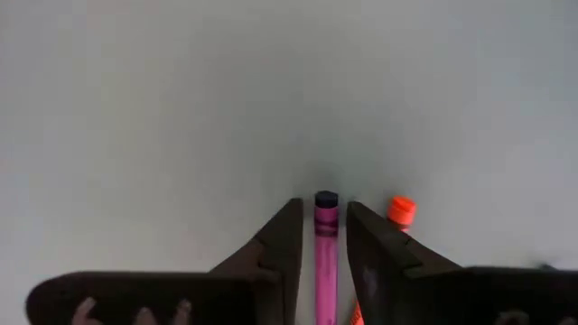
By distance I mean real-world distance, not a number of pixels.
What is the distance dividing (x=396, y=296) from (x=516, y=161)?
2.68 inches

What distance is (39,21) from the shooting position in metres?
0.082

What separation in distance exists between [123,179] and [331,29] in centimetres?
8.1

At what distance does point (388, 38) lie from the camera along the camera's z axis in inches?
3.32

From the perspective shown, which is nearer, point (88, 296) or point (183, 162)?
point (88, 296)

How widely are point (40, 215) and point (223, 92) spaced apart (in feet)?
0.255

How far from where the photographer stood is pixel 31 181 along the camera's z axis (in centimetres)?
9.5

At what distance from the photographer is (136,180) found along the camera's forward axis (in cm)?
9.6

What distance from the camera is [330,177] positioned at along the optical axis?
0.318ft

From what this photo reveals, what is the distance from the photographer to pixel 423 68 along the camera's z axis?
0.087 m

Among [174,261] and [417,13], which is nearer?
[417,13]

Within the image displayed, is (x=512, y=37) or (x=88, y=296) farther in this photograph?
(x=512, y=37)

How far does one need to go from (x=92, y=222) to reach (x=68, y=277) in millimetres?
77

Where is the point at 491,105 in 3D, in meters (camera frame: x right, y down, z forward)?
(0.062, -0.018, 0.090)

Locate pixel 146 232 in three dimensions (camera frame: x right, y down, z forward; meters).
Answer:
(-0.051, 0.025, 0.102)

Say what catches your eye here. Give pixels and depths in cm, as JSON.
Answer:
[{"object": "thin purple paper-wrapped crayon", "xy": [326, 248], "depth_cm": 10.0}, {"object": "orange crayon", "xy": [396, 214], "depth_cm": 9.7}]

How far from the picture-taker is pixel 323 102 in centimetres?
8.9

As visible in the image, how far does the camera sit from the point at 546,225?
103 mm
